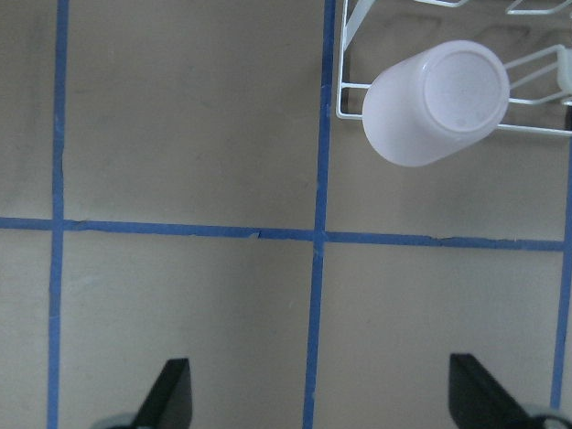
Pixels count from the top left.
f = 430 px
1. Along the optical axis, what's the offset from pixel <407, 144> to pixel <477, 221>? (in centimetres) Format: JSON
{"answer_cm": 13.0}
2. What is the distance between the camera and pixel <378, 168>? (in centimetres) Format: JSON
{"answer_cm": 38.9}
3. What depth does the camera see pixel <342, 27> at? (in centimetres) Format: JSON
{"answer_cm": 37.2}
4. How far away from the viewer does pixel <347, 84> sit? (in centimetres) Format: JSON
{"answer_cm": 37.4}
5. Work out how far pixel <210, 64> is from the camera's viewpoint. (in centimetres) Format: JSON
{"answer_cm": 37.9}
